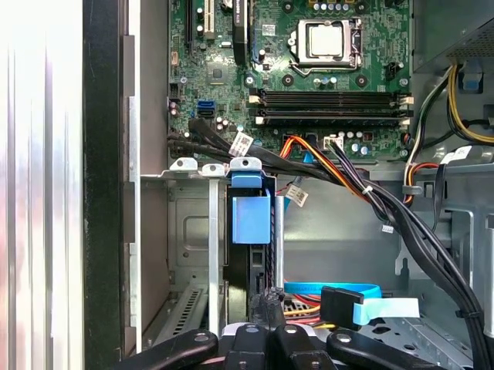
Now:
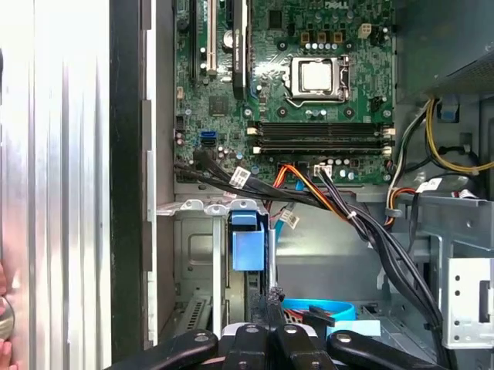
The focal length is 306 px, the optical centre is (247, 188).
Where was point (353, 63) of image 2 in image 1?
[366, 26]
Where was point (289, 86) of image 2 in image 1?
[295, 52]
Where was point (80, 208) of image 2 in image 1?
[65, 188]
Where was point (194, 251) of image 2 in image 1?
[190, 235]
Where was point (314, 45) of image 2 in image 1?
[323, 6]
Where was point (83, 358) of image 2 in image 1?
[68, 354]
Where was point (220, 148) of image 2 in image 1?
[219, 119]
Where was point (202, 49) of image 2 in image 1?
[199, 10]
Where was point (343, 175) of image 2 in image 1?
[355, 149]
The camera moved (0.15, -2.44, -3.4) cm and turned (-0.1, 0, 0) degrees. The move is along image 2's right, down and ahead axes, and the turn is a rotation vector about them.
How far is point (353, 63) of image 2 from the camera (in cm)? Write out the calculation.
In image 1: (366, 26)
Lens distortion: small
Corrected for the turn = (366, 26) rotated by (0.1, 0, 0) degrees = (366, 25)
Shift in y = 25 - 63 = -38 px
Pixels from centre = 25 - 188 = -163 px
Depth = (focal length * move down - pixels from centre * move ahead) / shift = (306 * (-2.44) - (-163) * (-3.4)) / (-38) = (-746.64 - 554.2) / (-38) = -1300.84 / (-38) = 34.2 cm
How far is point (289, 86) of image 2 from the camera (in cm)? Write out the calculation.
In image 1: (295, 52)
Lens distortion: small
Corrected for the turn = (295, 52) rotated by (0.1, 0, 0) degrees = (295, 51)
Shift in y = 51 - 86 = -35 px
Pixels from centre = 51 - 188 = -137 px
Depth = (focal length * move down - pixels from centre * move ahead) / shift = (306 * (-2.44) - (-137) * (-3.4)) / (-35) = (-746.64 - 465.8) / (-35) = -1212.44 / (-35) = 34.6 cm
